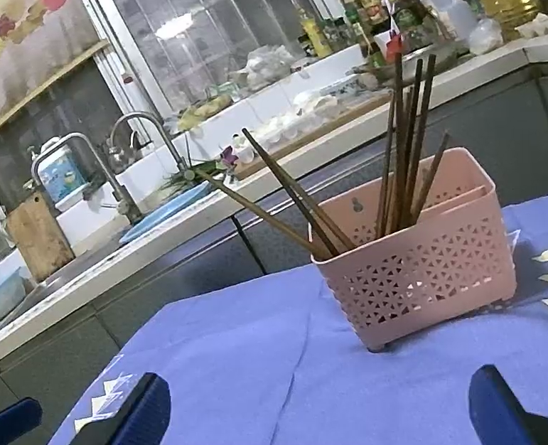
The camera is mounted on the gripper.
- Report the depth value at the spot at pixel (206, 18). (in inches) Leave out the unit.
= 58.0
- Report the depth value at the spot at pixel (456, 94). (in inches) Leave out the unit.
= 32.8
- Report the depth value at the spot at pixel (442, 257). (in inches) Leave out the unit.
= 13.2
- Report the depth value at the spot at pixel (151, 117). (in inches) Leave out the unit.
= 47.5
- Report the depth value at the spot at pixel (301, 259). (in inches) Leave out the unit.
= 35.3
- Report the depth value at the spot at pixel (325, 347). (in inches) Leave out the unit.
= 16.5
